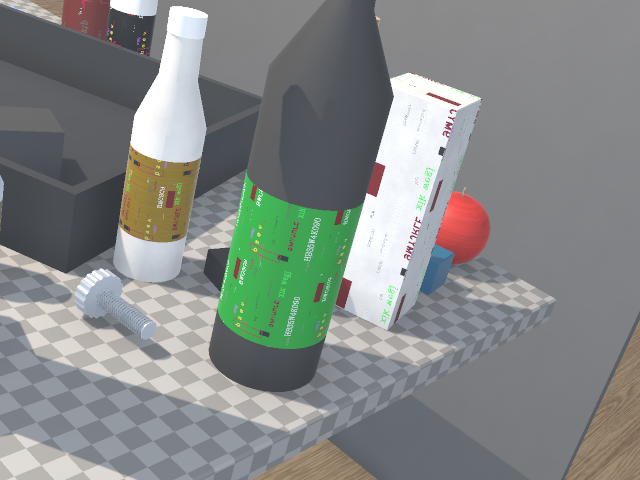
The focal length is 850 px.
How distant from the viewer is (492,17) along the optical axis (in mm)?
1226

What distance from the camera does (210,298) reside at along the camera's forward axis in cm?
74.1

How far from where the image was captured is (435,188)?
710mm

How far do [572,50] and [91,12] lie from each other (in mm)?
661

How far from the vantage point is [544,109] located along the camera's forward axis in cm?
119.8

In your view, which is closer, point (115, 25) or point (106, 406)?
point (106, 406)

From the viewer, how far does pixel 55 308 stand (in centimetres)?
67.3

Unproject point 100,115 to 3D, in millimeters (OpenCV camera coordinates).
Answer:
(-274, -156, 1060)

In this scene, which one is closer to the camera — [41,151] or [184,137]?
[184,137]

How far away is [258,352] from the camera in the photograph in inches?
24.66

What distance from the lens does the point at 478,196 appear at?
51.02 inches

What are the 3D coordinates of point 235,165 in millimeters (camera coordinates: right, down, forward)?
(-98, -87, 987)

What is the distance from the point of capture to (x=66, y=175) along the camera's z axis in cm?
88.5

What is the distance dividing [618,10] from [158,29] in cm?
95.8

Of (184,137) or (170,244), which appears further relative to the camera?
(170,244)

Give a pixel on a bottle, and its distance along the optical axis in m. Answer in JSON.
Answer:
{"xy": [164, 158], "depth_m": 0.690}

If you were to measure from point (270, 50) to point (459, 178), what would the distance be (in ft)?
1.471

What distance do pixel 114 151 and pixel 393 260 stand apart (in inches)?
15.62
